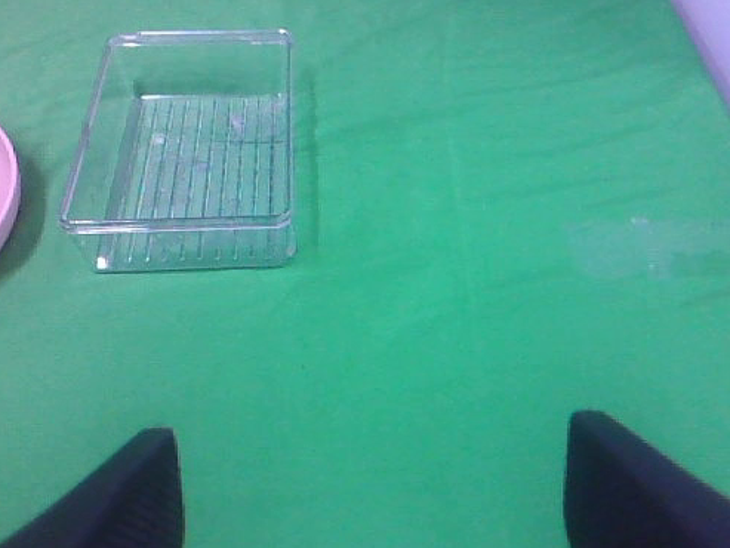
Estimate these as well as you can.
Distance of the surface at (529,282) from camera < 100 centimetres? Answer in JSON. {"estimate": true}
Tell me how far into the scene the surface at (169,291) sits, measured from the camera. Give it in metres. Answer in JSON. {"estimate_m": 0.439}
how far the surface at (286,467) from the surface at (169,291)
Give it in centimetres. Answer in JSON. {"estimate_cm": 13.5}
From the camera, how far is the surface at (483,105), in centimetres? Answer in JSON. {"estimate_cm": 55.5}
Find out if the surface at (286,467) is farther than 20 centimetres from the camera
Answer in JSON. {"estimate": true}
